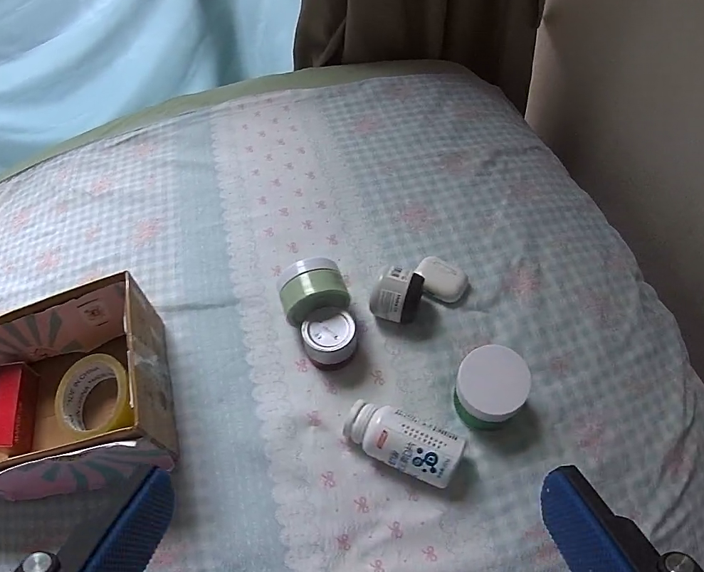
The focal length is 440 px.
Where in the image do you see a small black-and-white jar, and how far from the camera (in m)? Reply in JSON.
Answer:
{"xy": [398, 294], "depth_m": 0.424}

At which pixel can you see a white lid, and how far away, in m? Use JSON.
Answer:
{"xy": [492, 386], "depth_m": 0.361}

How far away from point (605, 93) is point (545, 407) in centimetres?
59.4

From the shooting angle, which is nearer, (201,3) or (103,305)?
(103,305)

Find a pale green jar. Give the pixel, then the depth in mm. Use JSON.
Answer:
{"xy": [312, 288], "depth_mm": 411}

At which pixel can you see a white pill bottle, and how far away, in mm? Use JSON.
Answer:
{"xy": [405, 445], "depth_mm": 345}

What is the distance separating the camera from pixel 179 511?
0.348 metres

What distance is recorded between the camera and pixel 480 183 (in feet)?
1.863

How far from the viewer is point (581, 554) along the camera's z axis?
78mm

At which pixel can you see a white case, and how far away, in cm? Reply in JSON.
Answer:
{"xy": [443, 279], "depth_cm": 46.4}

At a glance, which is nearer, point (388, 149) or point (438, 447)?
point (438, 447)

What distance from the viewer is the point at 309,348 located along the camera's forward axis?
0.410m

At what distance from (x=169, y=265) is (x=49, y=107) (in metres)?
0.729

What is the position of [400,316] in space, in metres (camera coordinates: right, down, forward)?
(0.048, 0.030, 0.432)

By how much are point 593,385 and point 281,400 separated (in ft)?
1.060

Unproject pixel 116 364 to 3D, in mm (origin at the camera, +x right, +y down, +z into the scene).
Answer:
(-239, 73, 392)

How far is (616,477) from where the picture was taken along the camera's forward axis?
0.341 m

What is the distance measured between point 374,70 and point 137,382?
0.679 meters

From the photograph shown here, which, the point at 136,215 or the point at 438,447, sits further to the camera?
the point at 136,215

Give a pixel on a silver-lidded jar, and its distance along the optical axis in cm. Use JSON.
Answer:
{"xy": [330, 341], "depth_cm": 40.8}

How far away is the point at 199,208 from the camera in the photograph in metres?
0.561

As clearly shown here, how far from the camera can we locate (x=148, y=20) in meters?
0.760

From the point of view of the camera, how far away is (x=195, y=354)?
0.443 meters
